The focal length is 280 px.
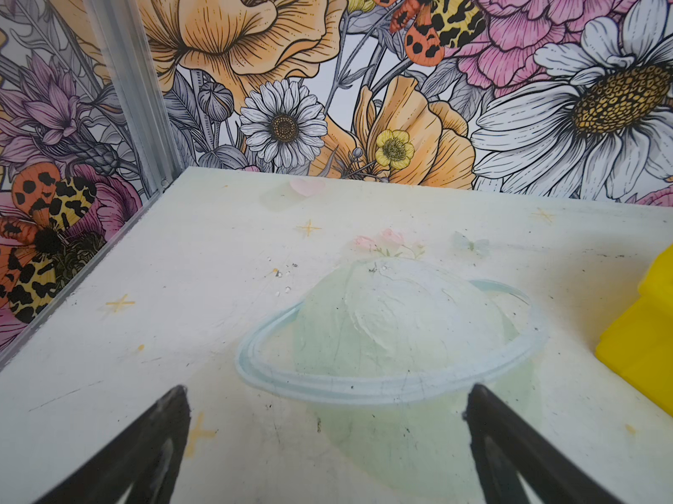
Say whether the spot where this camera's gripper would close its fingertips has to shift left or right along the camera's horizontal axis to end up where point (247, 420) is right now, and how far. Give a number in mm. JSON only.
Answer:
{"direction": "left", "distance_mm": 56}

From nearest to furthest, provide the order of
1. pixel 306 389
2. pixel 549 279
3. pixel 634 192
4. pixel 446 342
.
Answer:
pixel 306 389
pixel 446 342
pixel 549 279
pixel 634 192

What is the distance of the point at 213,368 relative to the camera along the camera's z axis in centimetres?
21.2

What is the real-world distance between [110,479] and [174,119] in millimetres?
466

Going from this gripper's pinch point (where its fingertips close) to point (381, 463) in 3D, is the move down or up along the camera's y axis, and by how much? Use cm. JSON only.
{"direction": "down", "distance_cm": 7.3}

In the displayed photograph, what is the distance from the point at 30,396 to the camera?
0.617ft

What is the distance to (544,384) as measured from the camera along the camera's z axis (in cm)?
22.3

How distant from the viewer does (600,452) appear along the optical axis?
0.193 m

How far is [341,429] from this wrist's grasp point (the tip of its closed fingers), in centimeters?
11.3

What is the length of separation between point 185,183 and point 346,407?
1.146ft

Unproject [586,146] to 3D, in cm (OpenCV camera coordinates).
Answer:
(36.1, -14.3, 41.2)

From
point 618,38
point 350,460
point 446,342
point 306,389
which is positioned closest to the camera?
point 350,460

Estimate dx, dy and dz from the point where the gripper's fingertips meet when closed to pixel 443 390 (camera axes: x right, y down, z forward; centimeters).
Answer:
(8.2, 4.7, 11.9)

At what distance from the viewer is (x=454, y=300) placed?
10.87 inches

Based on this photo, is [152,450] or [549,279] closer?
[152,450]

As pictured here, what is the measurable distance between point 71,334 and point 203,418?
0.134 meters

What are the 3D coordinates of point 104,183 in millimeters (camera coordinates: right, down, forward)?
(-293, -81, 348)

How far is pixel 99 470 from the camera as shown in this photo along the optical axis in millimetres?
62

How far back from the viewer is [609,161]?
16.71 inches

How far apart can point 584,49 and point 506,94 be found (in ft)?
0.288

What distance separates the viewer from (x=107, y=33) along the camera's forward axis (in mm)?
325

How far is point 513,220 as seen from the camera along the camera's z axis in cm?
38.5

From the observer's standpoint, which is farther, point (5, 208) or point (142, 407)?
point (5, 208)

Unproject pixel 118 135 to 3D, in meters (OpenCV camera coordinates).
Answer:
(-0.288, -0.145, 0.364)

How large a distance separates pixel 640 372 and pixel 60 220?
54.3cm

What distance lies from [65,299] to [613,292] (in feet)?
1.723

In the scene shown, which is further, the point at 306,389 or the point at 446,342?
the point at 446,342
